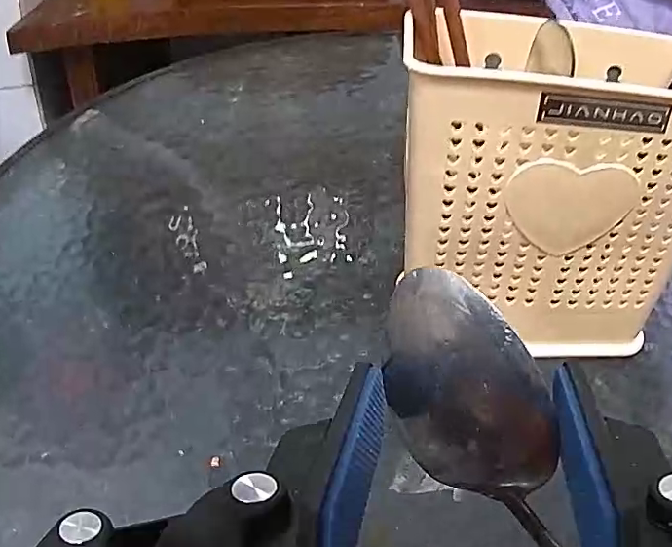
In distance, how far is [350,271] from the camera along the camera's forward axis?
353 millimetres

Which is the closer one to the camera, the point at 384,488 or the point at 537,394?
the point at 537,394

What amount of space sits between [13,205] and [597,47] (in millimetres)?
410

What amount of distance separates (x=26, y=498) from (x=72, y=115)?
376 millimetres

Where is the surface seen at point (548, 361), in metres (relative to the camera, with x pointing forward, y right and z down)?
(0.293, 0.108, 0.047)

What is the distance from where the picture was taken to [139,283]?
0.35 metres

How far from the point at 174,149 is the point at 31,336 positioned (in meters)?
0.20

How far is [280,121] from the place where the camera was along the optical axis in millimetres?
491

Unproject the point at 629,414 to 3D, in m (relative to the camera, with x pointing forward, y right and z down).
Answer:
(0.265, 0.142, 0.073)

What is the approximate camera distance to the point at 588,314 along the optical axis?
0.28 metres

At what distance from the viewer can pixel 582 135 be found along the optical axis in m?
0.20

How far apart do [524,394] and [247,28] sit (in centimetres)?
73.7

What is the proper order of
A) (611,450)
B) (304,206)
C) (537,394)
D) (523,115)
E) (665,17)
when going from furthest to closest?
(665,17) → (304,206) → (523,115) → (537,394) → (611,450)

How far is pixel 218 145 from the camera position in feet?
1.52

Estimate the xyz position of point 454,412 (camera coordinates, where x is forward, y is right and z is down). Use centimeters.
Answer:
(12.0, 2.4, 2.9)

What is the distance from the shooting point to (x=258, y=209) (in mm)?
400

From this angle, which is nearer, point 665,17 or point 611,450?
point 611,450

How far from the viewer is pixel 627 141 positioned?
205 mm

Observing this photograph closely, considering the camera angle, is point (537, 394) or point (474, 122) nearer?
point (537, 394)

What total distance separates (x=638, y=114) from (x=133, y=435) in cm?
26.2

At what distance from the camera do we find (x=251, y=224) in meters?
0.39

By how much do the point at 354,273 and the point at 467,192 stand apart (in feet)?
0.43

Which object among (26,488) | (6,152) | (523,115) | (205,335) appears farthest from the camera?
(6,152)
